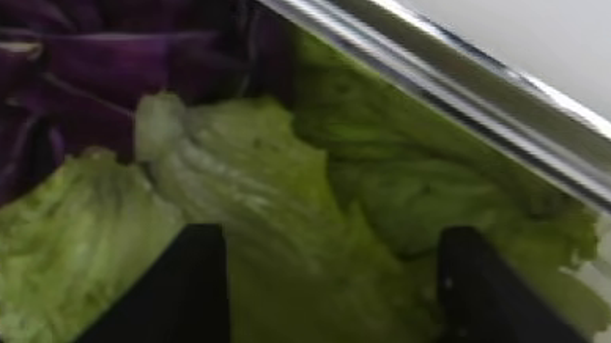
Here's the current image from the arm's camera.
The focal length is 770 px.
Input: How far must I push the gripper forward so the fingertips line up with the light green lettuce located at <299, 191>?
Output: It's 0.9 centimeters.
